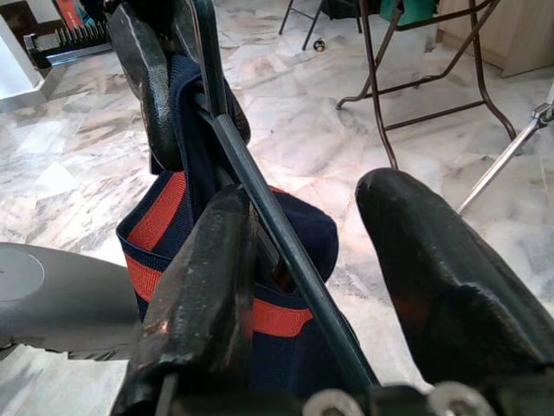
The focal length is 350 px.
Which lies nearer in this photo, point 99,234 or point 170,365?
point 170,365

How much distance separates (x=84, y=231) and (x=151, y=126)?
1312 millimetres

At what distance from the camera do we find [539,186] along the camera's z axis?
114.9 cm

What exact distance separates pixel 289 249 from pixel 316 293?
1.2 centimetres

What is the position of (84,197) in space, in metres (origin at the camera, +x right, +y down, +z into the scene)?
(-0.793, -0.035, 1.424)

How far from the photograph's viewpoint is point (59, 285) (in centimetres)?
29.6

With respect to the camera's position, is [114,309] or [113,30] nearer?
[113,30]

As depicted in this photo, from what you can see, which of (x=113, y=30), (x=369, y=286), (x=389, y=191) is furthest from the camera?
(x=369, y=286)

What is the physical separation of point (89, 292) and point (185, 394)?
0.963 feet

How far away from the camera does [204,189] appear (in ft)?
0.369

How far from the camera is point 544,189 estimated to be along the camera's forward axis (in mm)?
1134

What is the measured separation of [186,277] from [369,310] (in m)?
0.957

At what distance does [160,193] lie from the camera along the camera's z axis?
148 millimetres

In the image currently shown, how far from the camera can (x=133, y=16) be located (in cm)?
12.7

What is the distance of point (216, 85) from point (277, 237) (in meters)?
0.045

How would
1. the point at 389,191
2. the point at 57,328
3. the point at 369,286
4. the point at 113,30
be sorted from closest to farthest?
the point at 389,191, the point at 113,30, the point at 57,328, the point at 369,286

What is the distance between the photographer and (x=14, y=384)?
37.82 inches

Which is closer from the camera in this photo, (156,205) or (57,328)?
(156,205)

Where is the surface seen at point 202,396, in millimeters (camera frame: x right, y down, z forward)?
(-14, 35, 65)

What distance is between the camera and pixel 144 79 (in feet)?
0.409

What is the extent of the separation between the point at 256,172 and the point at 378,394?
59 millimetres

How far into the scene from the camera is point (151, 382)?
0.065 metres

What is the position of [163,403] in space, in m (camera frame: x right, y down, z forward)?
(-0.021, 0.037, 0.064)
